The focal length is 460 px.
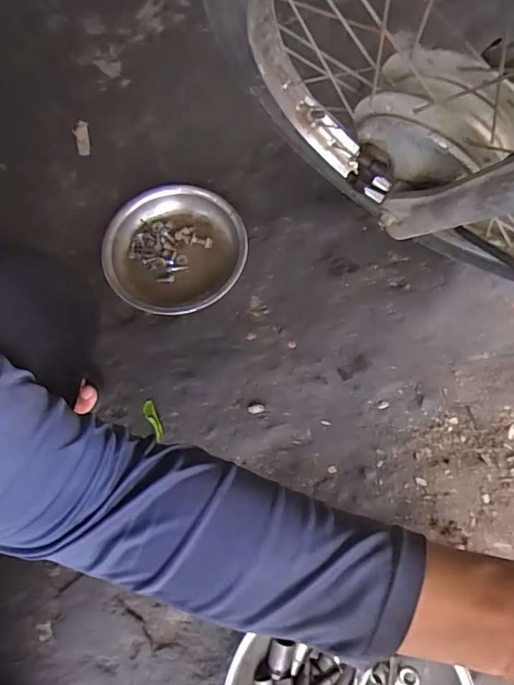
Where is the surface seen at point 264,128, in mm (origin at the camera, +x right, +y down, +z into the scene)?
(12, -351, 762)

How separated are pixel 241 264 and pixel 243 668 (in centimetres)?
50.7

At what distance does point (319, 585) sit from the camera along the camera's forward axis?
0.837 ft

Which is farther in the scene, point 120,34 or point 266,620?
point 120,34

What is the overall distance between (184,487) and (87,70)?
0.828 m

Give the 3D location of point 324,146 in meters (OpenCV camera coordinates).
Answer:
(0.092, -0.270, 0.638)

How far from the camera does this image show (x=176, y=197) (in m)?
0.717

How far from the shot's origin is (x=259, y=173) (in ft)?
2.430

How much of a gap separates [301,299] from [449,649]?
0.510 meters

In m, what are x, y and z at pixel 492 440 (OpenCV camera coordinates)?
(0.323, 0.135, 0.639)

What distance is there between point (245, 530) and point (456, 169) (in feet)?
1.142

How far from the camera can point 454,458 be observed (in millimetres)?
638

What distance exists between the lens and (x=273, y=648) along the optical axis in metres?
0.539

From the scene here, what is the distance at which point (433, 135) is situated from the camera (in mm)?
392

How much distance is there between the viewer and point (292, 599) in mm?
255

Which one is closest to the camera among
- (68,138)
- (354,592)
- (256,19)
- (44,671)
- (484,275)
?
(354,592)

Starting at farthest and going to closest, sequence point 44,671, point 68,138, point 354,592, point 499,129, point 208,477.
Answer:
1. point 68,138
2. point 44,671
3. point 499,129
4. point 208,477
5. point 354,592

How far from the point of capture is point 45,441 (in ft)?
0.811

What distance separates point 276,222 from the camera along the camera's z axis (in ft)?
2.424

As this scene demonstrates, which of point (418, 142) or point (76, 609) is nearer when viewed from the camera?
point (418, 142)

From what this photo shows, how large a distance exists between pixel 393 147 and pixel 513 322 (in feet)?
1.285

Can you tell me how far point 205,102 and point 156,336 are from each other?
1.424 feet
